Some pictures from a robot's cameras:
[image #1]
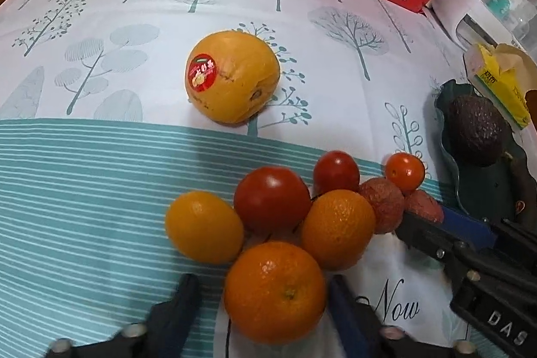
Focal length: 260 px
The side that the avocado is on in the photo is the right.
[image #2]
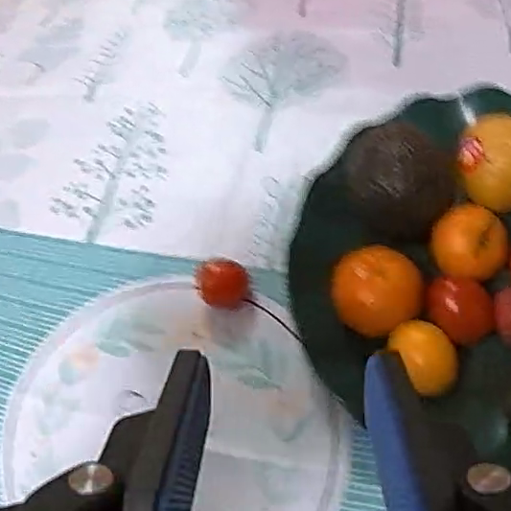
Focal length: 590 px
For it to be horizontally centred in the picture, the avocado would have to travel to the left.
